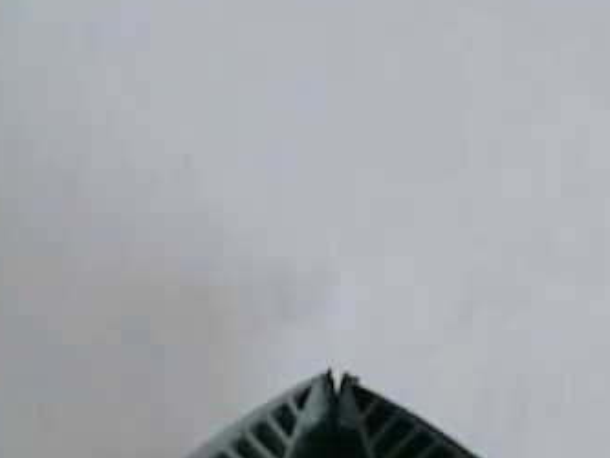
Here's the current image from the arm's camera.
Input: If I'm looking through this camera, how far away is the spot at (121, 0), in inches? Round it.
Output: 7 in
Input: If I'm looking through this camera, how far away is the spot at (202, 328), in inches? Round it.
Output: 7 in
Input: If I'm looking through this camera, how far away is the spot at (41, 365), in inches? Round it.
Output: 7 in
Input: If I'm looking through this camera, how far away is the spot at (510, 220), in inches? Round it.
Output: 7 in
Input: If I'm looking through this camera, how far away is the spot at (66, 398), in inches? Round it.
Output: 6 in
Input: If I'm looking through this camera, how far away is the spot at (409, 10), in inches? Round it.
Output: 7 in
